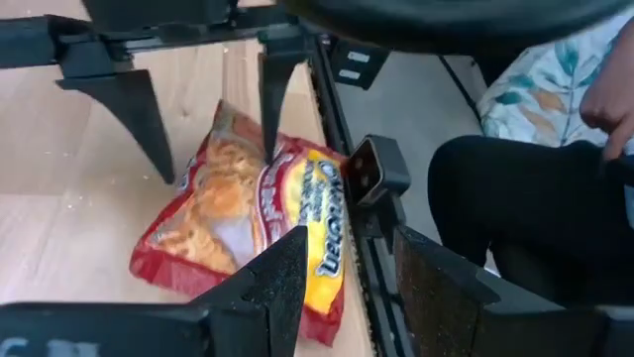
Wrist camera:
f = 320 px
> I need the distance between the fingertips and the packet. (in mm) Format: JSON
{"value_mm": 101}
